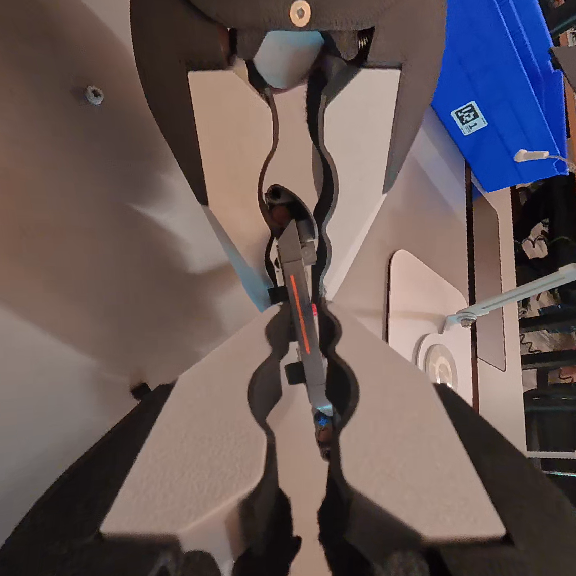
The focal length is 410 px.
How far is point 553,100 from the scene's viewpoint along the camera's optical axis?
628mm

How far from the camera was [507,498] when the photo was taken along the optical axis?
63 mm

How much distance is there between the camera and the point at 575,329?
2.389 meters

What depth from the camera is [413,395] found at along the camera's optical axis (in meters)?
0.088

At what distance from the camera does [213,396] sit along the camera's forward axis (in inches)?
3.47

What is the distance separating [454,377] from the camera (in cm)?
40.0

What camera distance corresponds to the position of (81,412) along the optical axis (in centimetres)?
17.7

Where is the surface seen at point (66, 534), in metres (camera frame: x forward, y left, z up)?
(0.059, 0.034, -0.039)

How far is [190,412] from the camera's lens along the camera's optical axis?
0.084 metres

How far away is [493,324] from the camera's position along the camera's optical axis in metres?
0.537
